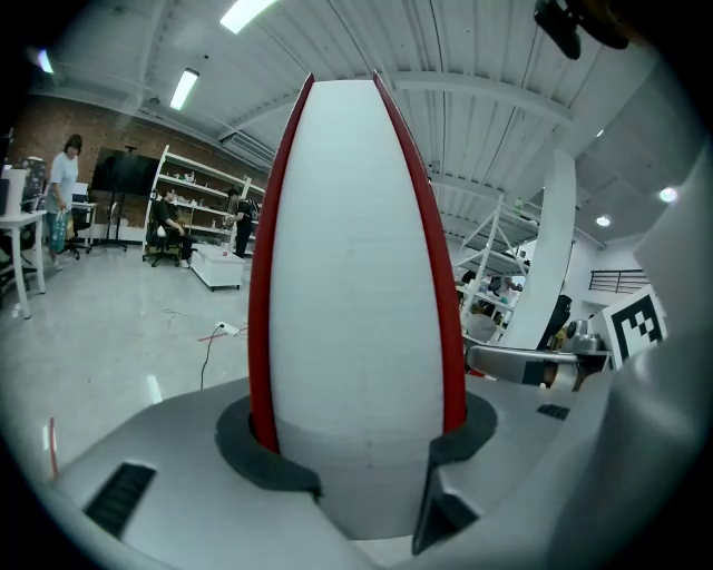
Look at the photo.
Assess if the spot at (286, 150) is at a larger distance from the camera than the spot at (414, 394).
yes
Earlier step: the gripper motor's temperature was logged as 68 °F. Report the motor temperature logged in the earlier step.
68 °F
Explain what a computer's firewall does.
A firewall monitors network traffic and blocks connections that break its rules.
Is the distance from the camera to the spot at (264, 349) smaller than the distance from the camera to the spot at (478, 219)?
yes
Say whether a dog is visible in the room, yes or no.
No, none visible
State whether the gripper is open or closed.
It can't be told for sure, since the gripping tips aren't clearly visible.
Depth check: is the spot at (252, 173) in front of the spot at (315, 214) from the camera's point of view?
no
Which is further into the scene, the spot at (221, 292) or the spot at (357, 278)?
That's the spot at (221, 292).
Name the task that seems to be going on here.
Unclear from this view
